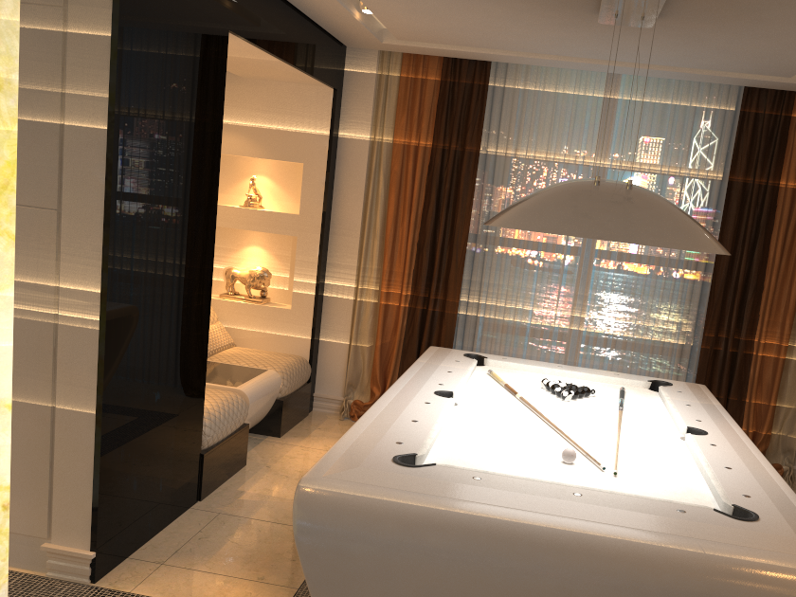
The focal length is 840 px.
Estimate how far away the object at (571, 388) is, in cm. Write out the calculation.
Edge pixels: (542, 383), (595, 393)
Actual size ≈ 27.8 cm
Size in the image = √((595 - 542)² + (393 - 383)²) = 54 px
Depth = focal length · actual size / size in the image = 840 · 27.8 / 54 = 432.4 cm
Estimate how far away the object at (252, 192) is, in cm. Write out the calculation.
Edge pixels: (252, 175), (252, 209)
Actual size ≈ 24.6 cm
Size in the image = 209 - 175 = 34 px
Depth = focal length · actual size / size in the image = 840 · 24.6 / 34 = 607.8 cm
